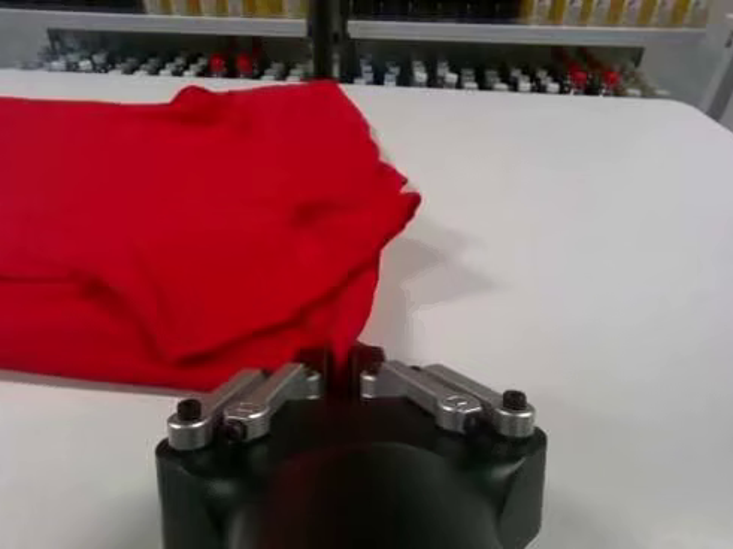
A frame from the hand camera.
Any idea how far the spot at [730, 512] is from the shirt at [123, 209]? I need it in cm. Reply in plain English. The real-world distance between the spot at [730, 512] and the shirt at [123, 209] is approximately 36.7 cm.
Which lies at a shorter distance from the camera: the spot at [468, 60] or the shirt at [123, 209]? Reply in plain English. Of the two, the spot at [468, 60] and the shirt at [123, 209], the one nearest the camera is the shirt at [123, 209].
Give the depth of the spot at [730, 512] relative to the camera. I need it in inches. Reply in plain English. The spot at [730, 512] has a depth from the camera of 7.4 in.
